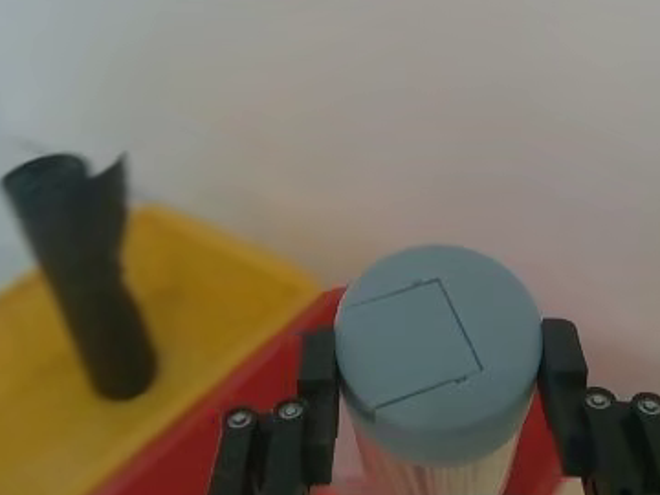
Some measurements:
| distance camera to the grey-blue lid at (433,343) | 161 mm |
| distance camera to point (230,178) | 625 mm |
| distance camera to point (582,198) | 398 mm |
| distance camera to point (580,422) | 146 mm |
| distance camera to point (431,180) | 481 mm |
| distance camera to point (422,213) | 499 mm |
